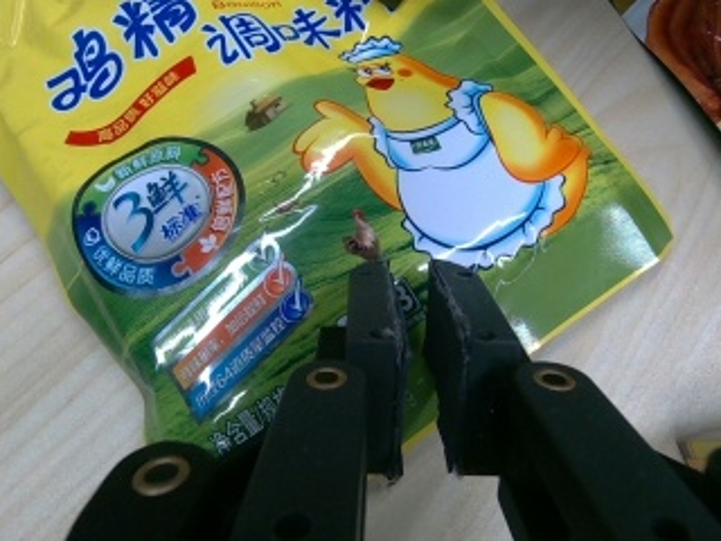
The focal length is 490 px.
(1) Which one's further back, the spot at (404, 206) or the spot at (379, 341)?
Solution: spot at (404, 206)
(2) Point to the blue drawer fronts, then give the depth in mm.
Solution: Blue drawer fronts not found.
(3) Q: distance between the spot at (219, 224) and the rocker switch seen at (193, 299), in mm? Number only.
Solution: Not visible.
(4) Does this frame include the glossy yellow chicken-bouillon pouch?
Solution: Yes.
